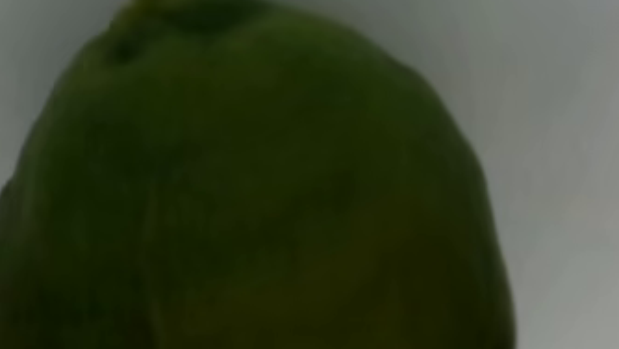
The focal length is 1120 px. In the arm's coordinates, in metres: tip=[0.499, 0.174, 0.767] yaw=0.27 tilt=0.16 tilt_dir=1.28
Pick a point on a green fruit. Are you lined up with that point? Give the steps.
Green fruit: at (241, 277)
Going straight down, the gripper lands at: (272, 317)
Gap right in the picture: about -0.004 m
Gap up in the picture: about 0.012 m
Picture right, in the arm's axes = (cos(yaw), sin(yaw)) = (cos(0.27), sin(0.27)) = (0.964, 0.267)
Picture up, in the arm's axes = (-sin(yaw), cos(yaw)) = (-0.267, 0.964)
Move = gap right * picture right + gap up * picture up = -0.004 * (0.964, 0.267) + 0.012 * (-0.267, 0.964) = (-0.007, 0.011) m
New position = tip + move = (0.499, 0.174) + (-0.007, 0.011) = (0.492, 0.185) m
Length of the move = sqrt((-0.007)^2 + 0.011^2) = 0.013 m
Lined up (within 0.02 m)? 0.013 < 0.02, so yes
